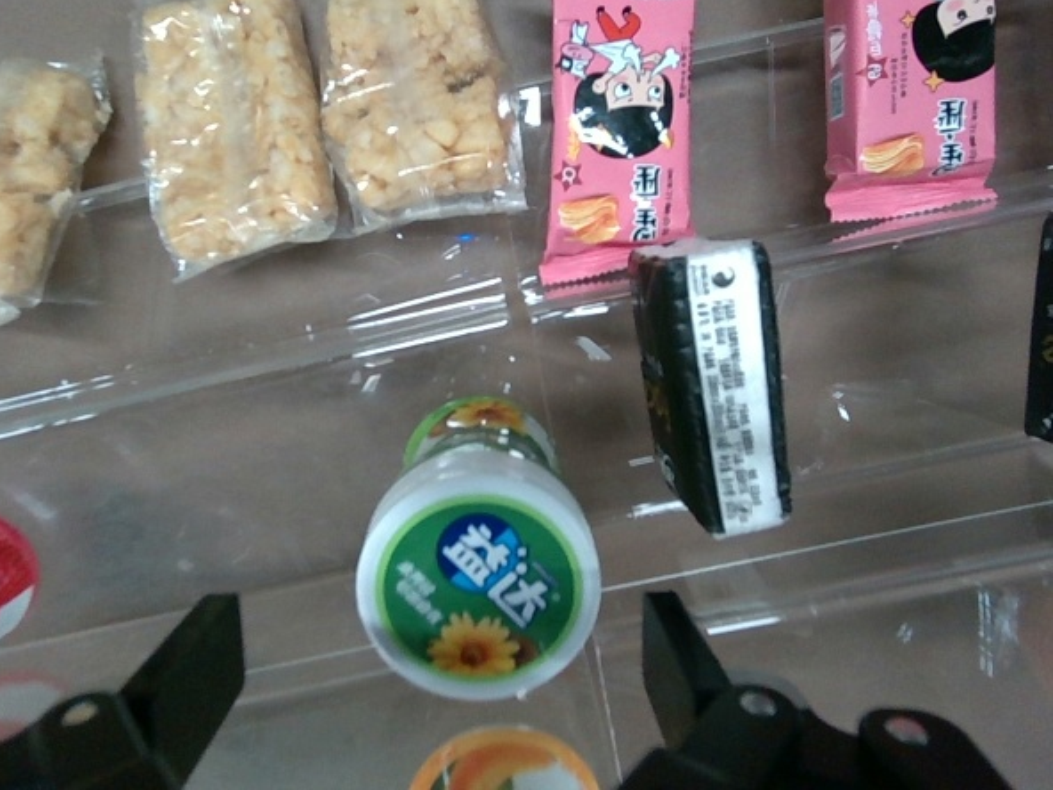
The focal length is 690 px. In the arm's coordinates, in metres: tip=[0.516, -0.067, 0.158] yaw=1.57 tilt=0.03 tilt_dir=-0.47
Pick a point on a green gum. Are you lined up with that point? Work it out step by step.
Green gum: pixel (479, 559)
Where the gripper would land: (448, 599)
Offset right in the picture ≈ 0.008 m
Offset up in the picture ≈ 0.012 m
Picture right, in the arm's axes = (cos(yaw), sin(yaw)) = (cos(1.57), sin(1.57)) = (0.001, 1.000)
Picture up, in the arm's axes = (-sin(yaw), cos(yaw)) = (-1.000, 0.001)
Move = offset right × picture right + offset up × picture up = 0.008 × (0.001, 1.000) + 0.012 × (-1.000, 0.001) = (-0.012, 0.008) m
New position = tip + move = (0.516, -0.067) + (-0.012, 0.008) = (0.504, -0.059) m
Distance to move = √((-0.012)² + 0.008²) = 0.014 m
Lined up (within 0.02 m)? 0.014 < 0.02, so yes
